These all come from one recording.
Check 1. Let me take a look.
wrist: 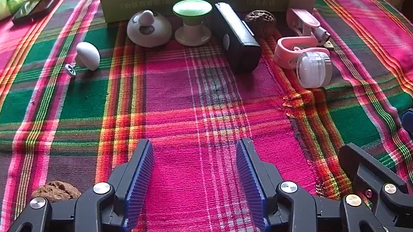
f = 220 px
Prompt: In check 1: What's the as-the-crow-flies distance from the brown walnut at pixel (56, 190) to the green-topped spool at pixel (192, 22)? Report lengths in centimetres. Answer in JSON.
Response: {"answer_cm": 15.4}

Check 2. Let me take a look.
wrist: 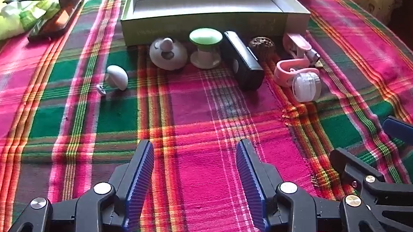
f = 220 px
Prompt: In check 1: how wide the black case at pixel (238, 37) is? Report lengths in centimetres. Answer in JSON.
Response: {"answer_cm": 2.4}

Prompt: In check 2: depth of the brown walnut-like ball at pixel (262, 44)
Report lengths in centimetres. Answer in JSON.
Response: {"answer_cm": 22.4}

